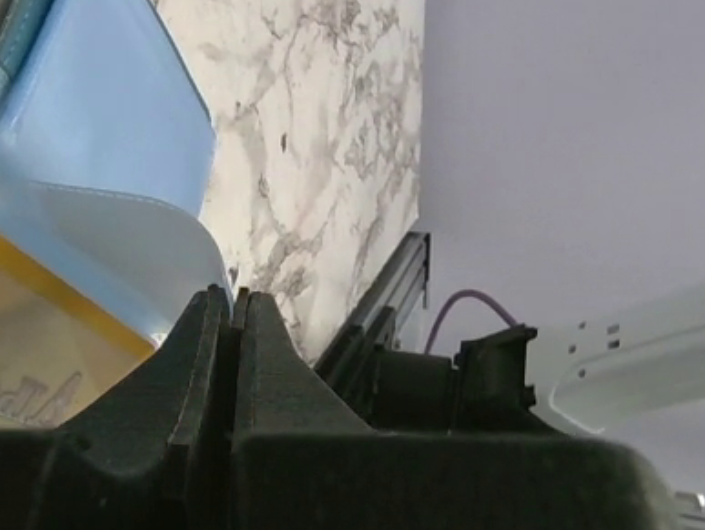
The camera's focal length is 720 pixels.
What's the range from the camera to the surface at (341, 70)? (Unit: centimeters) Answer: I'd estimate 43.0 cm.
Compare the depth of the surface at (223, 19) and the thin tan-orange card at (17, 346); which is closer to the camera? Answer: The thin tan-orange card at (17, 346).
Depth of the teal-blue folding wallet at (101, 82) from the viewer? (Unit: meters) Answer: Maybe 0.179 m.
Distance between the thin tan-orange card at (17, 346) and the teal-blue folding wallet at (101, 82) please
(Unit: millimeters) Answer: That's roughly 71 mm.
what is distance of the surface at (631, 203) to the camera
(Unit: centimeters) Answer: Looks like 77.8 cm.
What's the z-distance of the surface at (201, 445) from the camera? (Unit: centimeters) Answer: About 7.6 cm from the camera.
